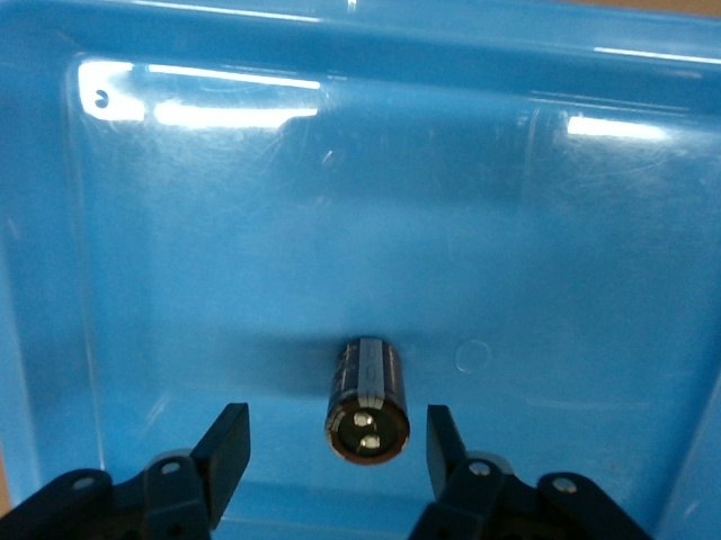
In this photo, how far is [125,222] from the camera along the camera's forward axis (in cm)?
17.8

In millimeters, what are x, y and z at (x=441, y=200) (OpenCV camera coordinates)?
(31, -30, 175)

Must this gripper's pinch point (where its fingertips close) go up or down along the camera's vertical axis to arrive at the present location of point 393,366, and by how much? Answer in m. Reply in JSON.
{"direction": "up", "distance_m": 0.025}

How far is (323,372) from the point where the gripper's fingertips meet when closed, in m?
0.04

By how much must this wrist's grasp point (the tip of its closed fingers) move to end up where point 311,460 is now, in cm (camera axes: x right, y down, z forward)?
(-1.6, 2.9, 5.0)

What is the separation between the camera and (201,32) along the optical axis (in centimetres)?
14.2

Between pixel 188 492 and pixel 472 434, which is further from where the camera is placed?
pixel 472 434

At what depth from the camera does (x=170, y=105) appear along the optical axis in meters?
0.16

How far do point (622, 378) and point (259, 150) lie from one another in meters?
0.19

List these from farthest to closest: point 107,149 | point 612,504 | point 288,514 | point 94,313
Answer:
point 288,514
point 94,313
point 107,149
point 612,504

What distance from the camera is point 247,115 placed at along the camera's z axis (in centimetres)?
16.5

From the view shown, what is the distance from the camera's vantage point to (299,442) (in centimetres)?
21.1

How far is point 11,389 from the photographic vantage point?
0.569 feet

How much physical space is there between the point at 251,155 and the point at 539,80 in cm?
10.9

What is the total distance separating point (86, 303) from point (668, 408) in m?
0.27

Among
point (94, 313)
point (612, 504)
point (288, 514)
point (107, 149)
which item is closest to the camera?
point (612, 504)

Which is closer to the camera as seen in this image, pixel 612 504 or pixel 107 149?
pixel 612 504

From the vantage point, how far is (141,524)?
10.3cm

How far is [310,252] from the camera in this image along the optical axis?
182mm

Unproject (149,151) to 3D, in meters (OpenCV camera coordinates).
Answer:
(-0.084, -0.048, 0.170)

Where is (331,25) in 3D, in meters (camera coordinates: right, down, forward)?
(-0.010, -0.076, 0.132)

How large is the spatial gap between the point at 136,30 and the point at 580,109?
0.525ft

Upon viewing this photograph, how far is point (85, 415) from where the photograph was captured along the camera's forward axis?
0.20m

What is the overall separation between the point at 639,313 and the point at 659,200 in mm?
49

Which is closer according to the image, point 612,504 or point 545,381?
point 612,504

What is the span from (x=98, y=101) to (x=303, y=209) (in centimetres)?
8.7

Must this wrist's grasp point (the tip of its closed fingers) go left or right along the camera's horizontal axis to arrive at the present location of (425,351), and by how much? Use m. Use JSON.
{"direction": "right", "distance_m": 0.038}
